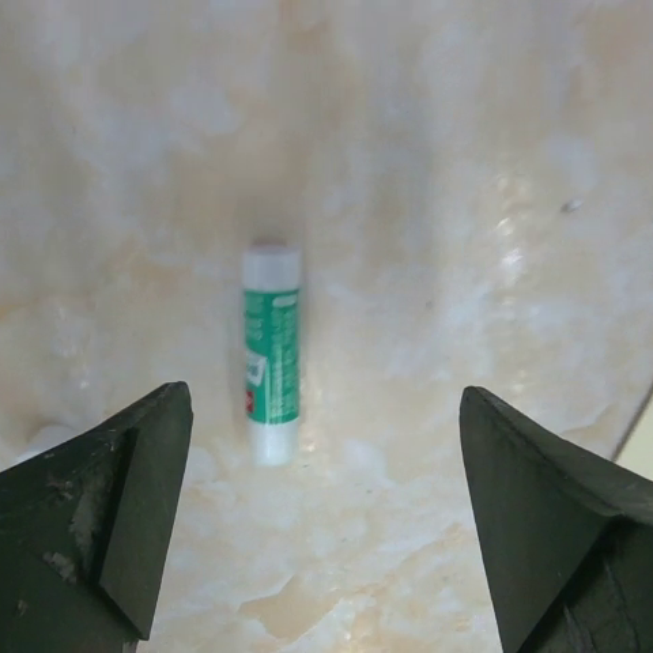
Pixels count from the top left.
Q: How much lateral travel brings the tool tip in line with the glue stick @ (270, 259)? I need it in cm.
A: Left 1.7 cm
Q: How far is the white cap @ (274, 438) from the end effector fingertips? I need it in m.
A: Approx. 0.067 m
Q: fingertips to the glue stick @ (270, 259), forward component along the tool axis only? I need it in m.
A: Approx. 0.064 m
